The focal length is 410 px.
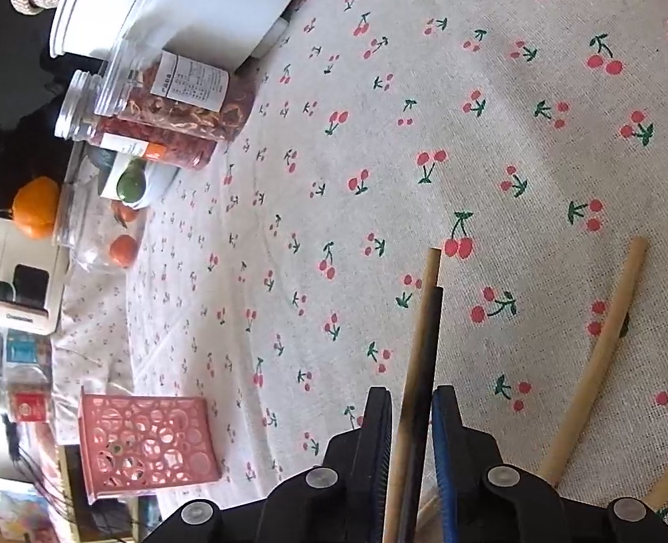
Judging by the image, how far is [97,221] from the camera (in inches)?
19.15

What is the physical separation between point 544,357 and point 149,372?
41.8cm

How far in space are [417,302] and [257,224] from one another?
0.140m

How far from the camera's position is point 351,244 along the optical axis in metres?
0.188

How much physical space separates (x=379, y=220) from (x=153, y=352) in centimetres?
33.0

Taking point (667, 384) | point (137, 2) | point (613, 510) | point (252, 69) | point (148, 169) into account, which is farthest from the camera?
point (148, 169)

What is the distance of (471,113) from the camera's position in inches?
5.72

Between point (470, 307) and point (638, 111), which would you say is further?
point (470, 307)

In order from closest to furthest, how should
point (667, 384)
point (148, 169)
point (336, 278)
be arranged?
point (667, 384)
point (336, 278)
point (148, 169)

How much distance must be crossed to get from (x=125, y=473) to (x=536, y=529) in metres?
0.266

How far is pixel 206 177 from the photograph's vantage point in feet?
1.138

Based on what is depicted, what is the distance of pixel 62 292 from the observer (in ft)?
2.130

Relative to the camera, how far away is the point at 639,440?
0.082m

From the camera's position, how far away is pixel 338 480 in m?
0.077

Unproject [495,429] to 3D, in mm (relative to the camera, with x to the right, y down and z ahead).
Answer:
(52, 52, 120)

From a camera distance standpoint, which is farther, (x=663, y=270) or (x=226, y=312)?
(x=226, y=312)

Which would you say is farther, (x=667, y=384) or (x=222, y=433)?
(x=222, y=433)

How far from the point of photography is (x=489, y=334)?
0.127 m

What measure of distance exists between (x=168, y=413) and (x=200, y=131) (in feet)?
0.705

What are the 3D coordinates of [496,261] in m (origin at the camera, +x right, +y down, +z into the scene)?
(0.054, -0.004, 0.129)

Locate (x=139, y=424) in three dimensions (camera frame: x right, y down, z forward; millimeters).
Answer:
(-146, 105, 259)

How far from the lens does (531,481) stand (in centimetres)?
6.9

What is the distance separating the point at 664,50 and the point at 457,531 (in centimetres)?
14.9
